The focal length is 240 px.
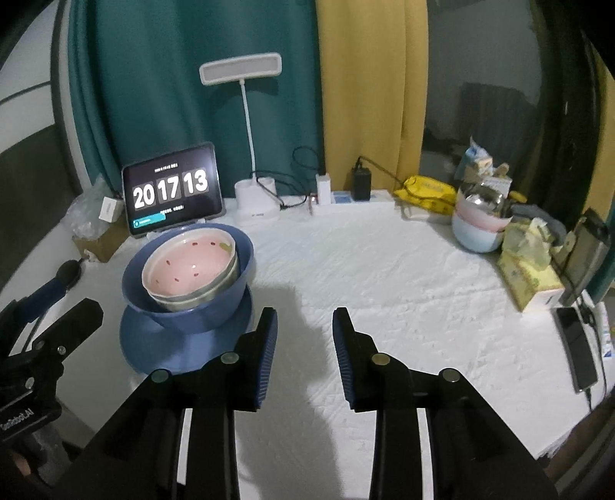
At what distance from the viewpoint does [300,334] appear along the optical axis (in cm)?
28.1

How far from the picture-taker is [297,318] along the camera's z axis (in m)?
0.302

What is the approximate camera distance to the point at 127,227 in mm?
474

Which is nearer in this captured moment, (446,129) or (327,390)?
(327,390)

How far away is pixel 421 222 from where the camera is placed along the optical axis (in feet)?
1.521

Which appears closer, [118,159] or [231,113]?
[231,113]

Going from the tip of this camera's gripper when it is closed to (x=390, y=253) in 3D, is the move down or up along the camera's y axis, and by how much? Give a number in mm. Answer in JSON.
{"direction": "up", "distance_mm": 32}

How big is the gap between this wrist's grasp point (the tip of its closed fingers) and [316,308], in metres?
0.188

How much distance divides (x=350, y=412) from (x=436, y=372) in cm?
11.0

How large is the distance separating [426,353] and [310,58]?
1.875 ft

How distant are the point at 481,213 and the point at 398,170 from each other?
0.249m

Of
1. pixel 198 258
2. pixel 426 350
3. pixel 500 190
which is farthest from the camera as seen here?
pixel 500 190

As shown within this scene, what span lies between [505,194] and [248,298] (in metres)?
0.570

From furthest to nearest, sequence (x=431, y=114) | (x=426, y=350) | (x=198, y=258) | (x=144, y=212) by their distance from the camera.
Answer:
(x=431, y=114), (x=144, y=212), (x=198, y=258), (x=426, y=350)

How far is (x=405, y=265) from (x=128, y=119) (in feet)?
2.363

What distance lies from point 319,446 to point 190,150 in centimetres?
59.2

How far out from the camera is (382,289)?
0.330 meters

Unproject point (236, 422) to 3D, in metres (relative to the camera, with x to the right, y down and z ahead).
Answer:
(-0.071, 0.177, 0.192)

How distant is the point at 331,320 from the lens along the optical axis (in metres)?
0.296

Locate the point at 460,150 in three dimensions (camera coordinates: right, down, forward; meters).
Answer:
(0.566, -0.366, 0.666)

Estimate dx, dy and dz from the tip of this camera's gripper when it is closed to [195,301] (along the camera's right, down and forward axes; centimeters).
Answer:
(-10.7, 1.3, 8.0)

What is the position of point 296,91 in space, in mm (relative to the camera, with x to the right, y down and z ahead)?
(-18, -347, 432)

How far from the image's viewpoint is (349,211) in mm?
499

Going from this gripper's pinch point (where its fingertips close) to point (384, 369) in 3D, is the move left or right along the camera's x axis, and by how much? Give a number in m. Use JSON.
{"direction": "right", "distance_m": 0.027}

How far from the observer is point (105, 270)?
1.267 feet

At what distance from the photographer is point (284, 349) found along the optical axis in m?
0.266

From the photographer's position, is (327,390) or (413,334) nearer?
(327,390)
